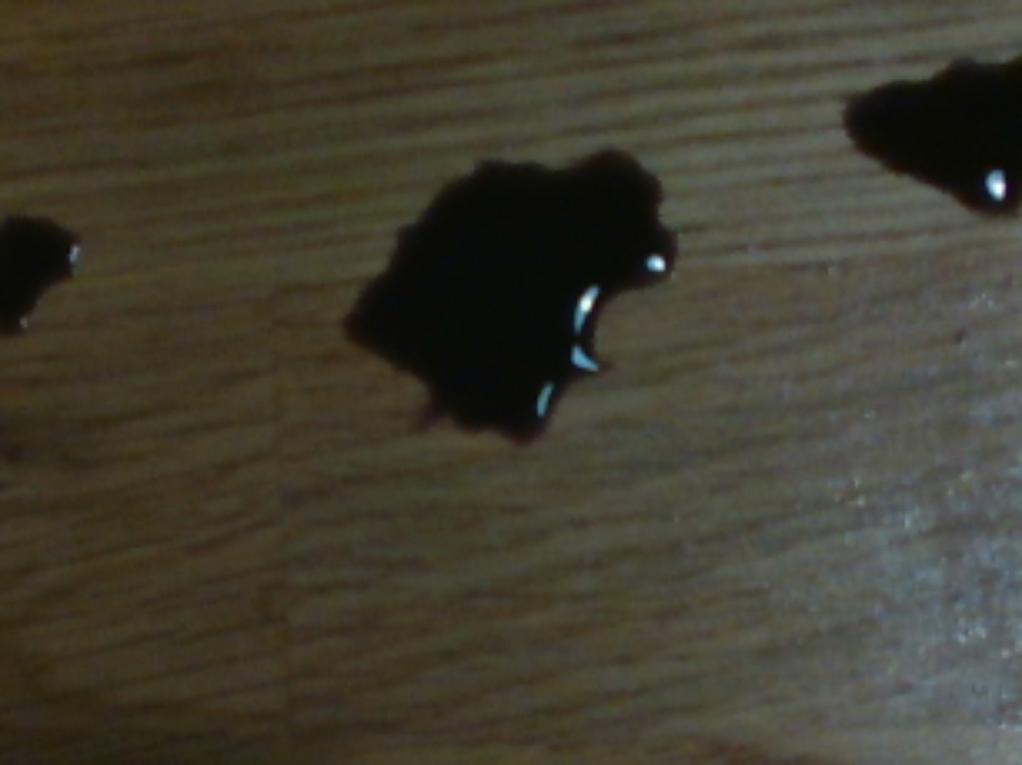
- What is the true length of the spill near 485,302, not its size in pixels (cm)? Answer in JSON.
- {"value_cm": 3.4}
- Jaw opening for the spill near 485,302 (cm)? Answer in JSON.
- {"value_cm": 2.4}
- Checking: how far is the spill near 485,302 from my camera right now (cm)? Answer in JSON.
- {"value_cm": 22.6}
